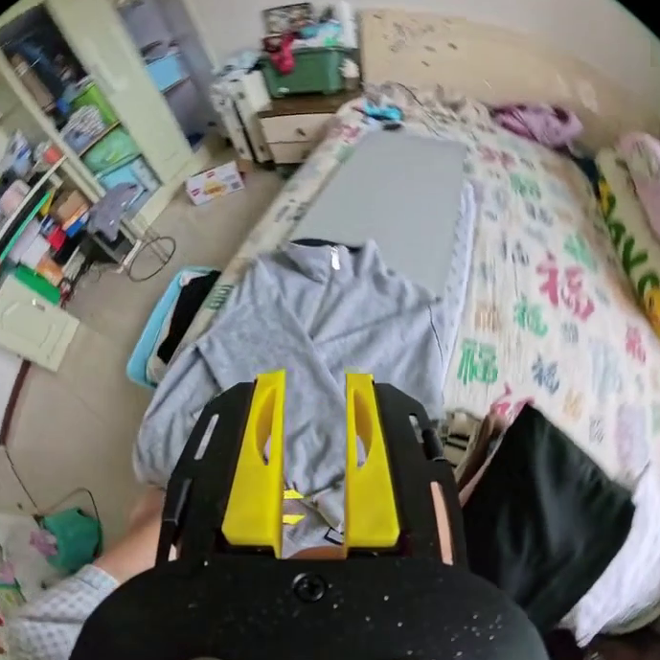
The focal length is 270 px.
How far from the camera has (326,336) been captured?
656 mm

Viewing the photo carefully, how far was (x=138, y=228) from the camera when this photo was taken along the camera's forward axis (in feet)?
6.098

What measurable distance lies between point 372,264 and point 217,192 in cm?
183.7

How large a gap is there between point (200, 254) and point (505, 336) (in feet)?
5.828

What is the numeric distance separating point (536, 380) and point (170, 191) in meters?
2.867

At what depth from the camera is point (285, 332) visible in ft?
2.192

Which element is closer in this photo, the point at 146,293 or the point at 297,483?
the point at 297,483

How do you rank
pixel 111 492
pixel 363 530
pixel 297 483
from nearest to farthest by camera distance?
pixel 363 530 → pixel 297 483 → pixel 111 492

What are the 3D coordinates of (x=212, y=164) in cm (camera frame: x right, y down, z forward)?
(-110.1, -166.9, 228.6)

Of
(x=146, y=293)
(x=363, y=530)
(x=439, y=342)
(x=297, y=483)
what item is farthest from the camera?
(x=146, y=293)

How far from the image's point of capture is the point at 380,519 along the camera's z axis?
0.056 meters

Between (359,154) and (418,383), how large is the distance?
103.0 centimetres

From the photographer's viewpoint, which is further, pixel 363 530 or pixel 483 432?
pixel 483 432

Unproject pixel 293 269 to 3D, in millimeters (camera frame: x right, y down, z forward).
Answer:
(-103, -176, 775)

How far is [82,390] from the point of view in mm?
1325

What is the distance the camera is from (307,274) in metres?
0.755

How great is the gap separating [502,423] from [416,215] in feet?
2.246

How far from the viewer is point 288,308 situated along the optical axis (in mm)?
703

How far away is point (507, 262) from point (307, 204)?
697mm

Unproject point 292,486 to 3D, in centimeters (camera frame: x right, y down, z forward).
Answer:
(-7.0, 29.3, 45.2)

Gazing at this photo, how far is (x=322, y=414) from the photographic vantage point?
517 millimetres

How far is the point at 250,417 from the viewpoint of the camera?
0.087 m
